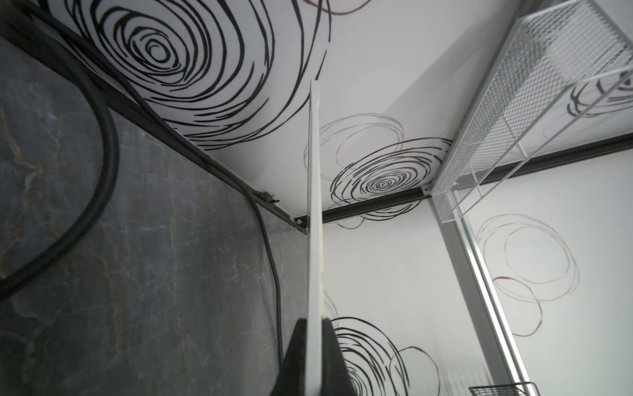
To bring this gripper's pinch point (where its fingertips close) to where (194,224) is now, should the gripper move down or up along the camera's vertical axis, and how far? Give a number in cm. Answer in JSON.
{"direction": "up", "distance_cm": 2.7}

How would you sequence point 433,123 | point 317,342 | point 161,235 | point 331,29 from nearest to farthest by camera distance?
point 317,342, point 161,235, point 331,29, point 433,123

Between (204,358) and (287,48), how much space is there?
0.296 m

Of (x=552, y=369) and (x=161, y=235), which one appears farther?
(x=552, y=369)

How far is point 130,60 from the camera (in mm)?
212

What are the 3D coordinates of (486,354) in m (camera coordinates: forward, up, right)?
(0.517, -0.339, 0.404)

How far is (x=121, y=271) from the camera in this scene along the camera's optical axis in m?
0.155

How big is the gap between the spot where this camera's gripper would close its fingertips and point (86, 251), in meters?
0.151

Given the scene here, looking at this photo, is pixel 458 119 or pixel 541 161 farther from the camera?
pixel 541 161

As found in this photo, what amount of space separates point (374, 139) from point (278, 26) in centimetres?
24.0

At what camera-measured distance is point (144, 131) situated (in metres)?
0.197

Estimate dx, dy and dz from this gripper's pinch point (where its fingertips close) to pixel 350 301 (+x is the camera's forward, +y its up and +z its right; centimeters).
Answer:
(53.8, -22.0, 10.2)

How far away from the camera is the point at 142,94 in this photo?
9.62 inches

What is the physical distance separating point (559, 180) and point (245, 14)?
0.803 metres

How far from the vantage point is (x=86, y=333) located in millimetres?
130

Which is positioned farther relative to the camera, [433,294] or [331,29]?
[433,294]

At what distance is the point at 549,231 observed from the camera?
54.8 centimetres

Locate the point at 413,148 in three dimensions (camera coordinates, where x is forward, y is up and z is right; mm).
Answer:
(445, 98, 200)

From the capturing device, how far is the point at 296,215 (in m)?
0.674

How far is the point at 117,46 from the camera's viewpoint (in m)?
0.199

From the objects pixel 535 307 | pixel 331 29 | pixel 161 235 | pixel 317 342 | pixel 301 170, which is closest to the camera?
pixel 317 342

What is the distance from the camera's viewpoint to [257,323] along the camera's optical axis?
29.7cm

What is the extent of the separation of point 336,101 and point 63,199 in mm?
279

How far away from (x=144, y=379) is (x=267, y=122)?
0.914 ft

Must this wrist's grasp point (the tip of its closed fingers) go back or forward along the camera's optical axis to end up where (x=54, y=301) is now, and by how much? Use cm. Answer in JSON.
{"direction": "forward", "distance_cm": 2.5}

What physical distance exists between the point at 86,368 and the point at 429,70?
401mm

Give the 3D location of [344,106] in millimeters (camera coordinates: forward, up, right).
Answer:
(315, 125, 42)
